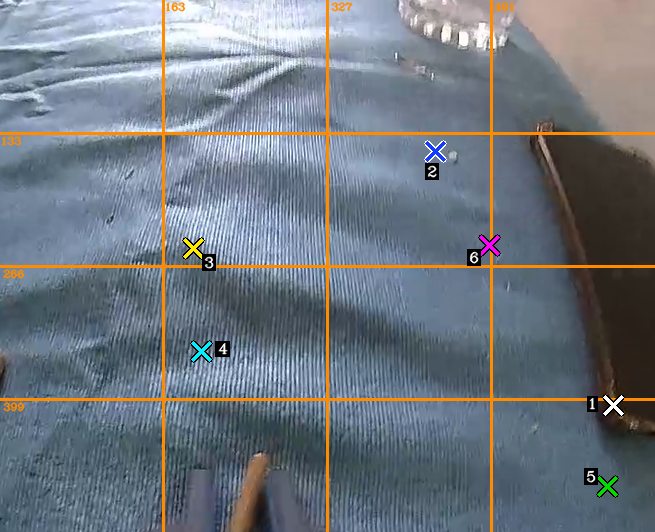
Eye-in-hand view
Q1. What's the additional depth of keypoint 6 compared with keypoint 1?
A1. 1.7 in

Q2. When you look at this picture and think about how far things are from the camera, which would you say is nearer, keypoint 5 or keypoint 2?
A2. keypoint 5

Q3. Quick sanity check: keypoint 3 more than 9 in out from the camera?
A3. nope

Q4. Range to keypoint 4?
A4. 5.6 in

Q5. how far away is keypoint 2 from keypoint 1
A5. 5.1 in

